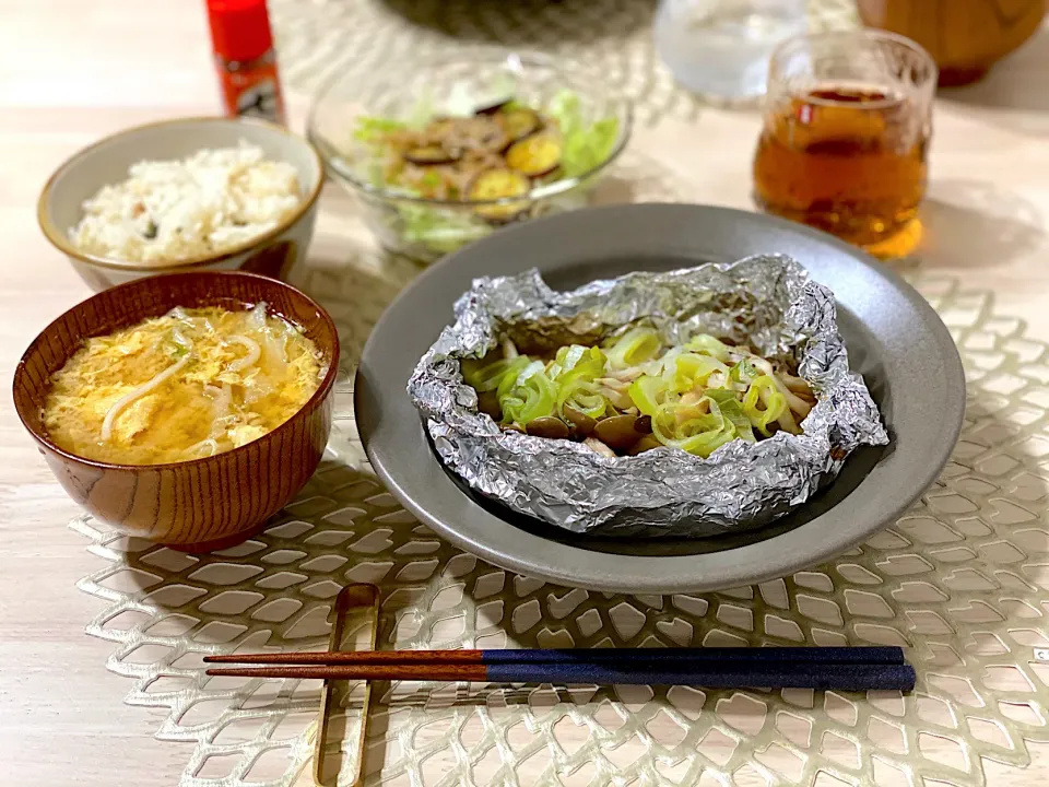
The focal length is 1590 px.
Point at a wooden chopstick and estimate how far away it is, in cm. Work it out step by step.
Location: (617, 676)
Edge pixels: (208, 670), (912, 676)
Size in pixels = √((912 - 208)² + (676 - 670)²) = 704 px
Actual size ≈ 23.2 cm
Depth = focal length × actual size / size in pixels = 1590 × 23.2 / 704 = 52.4 cm
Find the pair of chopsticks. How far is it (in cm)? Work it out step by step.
Location: (598, 669)
Edge pixels: (204, 658), (909, 669)
Size in pixels = √((909 - 204)² + (669 - 658)²) = 705 px
Actual size ≈ 23.3 cm
Depth = focal length × actual size / size in pixels = 1590 × 23.3 / 705 = 52.5 cm
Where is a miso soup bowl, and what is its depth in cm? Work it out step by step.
Location: (193, 483)
Edge pixels: (25, 352), (311, 472)
Size in pixels = √((311 - 25)² + (472 - 352)²) = 310 px
Actual size ≈ 10.9 cm
Depth = focal length × actual size / size in pixels = 1590 × 10.9 / 310 = 55.9 cm
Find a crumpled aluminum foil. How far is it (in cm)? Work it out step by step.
Location: (660, 471)
Edge pixels: (417, 406), (870, 396)
Size in pixels = √((870 - 417)² + (406 - 396)²) = 453 px
Actual size ≈ 15.7 cm
Depth = focal length × actual size / size in pixels = 1590 × 15.7 / 453 = 55.1 cm
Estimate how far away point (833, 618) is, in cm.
55.0
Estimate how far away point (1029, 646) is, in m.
0.538
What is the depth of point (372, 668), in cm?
52.7
